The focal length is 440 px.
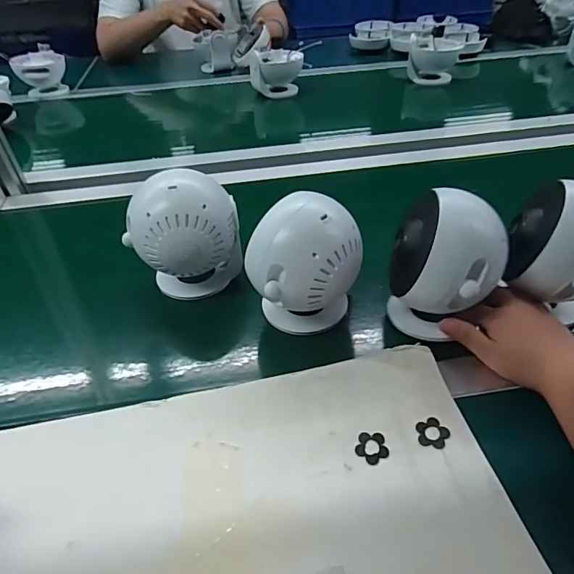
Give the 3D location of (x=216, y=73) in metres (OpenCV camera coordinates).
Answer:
(-0.187, -0.563, 1.168)

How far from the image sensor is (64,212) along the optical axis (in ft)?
2.745

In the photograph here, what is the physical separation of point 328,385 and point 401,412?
6.6cm

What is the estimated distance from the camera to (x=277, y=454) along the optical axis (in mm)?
357

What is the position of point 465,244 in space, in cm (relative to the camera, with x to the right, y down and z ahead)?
(15.0, -3.6, 37.2)

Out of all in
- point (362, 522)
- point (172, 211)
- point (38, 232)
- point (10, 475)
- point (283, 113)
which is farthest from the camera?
point (283, 113)

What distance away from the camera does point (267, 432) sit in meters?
0.372

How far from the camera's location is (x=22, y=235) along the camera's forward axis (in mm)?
750

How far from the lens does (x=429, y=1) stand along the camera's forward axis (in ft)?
7.188

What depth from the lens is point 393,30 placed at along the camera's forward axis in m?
1.293

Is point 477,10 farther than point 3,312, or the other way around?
point 477,10

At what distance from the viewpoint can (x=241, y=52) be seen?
1.161 metres

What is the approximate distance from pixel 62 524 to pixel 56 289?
0.628 meters

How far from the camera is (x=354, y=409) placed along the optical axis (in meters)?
0.384

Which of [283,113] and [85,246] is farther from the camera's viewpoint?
[283,113]

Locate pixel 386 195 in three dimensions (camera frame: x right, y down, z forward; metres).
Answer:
(0.216, -0.199, 0.961)

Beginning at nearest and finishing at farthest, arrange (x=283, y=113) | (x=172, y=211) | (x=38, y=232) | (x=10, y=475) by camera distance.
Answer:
(x=10, y=475)
(x=172, y=211)
(x=38, y=232)
(x=283, y=113)

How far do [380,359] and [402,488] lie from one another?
114 millimetres

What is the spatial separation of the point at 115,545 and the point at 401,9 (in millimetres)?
2597

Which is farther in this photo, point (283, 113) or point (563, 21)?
point (563, 21)

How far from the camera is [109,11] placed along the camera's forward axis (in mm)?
1282

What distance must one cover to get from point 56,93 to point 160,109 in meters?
0.285

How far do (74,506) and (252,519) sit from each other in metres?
0.134
